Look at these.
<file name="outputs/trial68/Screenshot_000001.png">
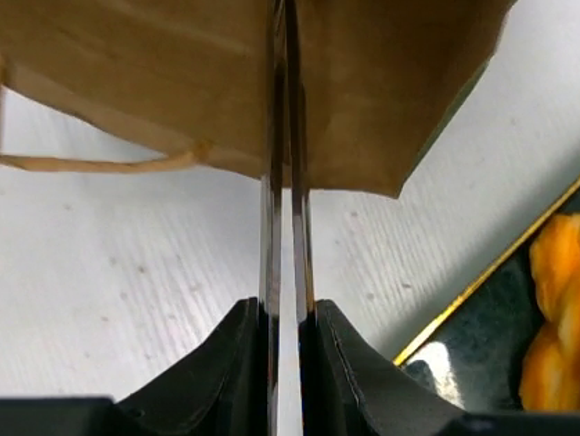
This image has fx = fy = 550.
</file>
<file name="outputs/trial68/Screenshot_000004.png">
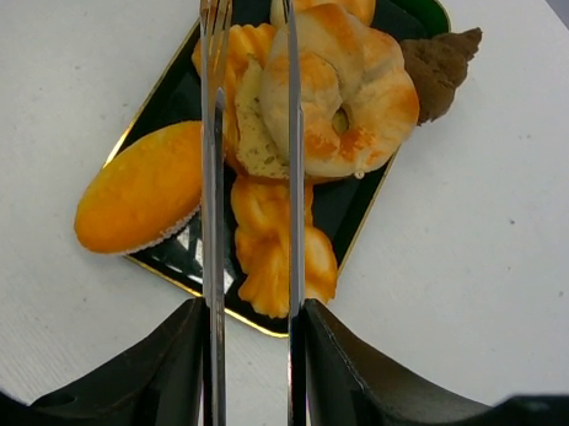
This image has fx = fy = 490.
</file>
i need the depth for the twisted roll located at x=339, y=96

About 0.301 meters

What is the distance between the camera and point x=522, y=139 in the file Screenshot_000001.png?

About 0.271 meters

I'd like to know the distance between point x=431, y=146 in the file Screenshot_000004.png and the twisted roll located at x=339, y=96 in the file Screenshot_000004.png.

About 0.152 meters

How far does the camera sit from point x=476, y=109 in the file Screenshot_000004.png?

About 0.441 meters

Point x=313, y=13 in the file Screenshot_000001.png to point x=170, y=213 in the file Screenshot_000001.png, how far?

About 0.122 meters

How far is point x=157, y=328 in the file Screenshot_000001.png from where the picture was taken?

About 0.276 meters

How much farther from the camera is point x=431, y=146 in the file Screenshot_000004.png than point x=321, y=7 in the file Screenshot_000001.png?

0.208 meters

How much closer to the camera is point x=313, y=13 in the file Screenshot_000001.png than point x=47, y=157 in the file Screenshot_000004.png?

0.120 meters

